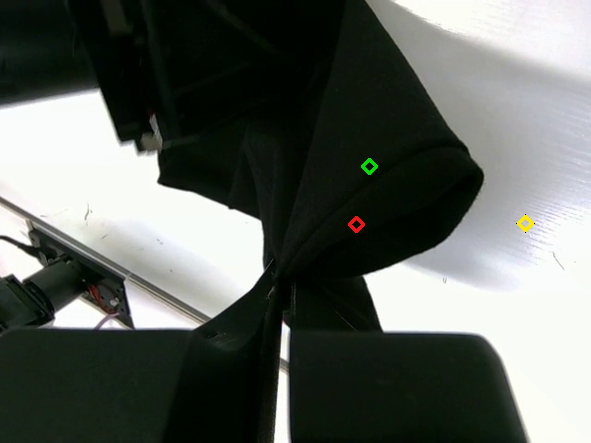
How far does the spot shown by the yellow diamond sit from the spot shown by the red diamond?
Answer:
15.2 centimeters or so.
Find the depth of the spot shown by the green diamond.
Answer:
It's about 12.8 centimeters away.
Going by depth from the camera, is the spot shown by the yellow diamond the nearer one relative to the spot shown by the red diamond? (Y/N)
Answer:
N
